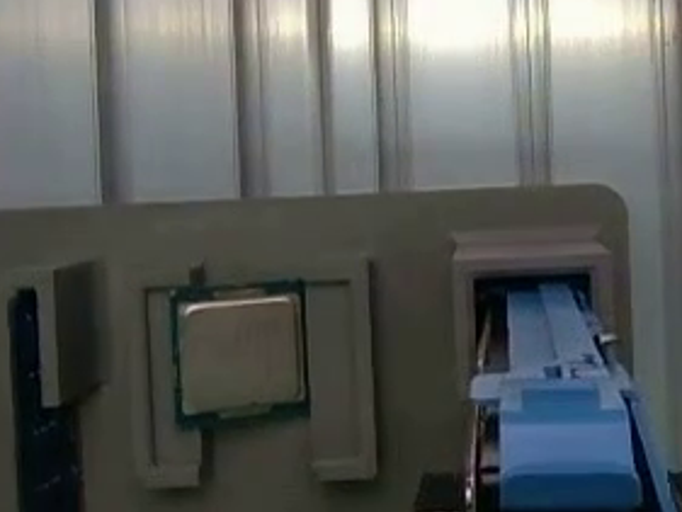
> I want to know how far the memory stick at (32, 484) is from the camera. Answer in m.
The memory stick at (32, 484) sits about 0.269 metres away.
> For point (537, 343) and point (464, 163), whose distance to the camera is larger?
The farther one is point (464, 163).
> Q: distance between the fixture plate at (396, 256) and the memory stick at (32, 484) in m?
0.108 metres
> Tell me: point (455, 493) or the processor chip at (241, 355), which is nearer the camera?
Going with point (455, 493).
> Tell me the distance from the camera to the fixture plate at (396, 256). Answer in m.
Close to 0.268 metres.
